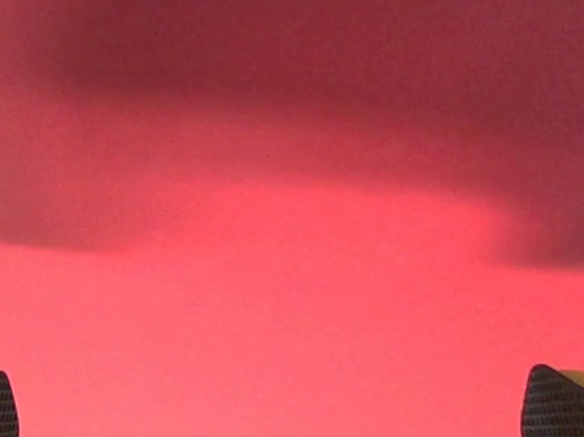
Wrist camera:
Looking at this frame, how far are the fingertips from the red sheet at (260,100) in meters? Answer in JSON.
Answer:
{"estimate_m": 0.047}
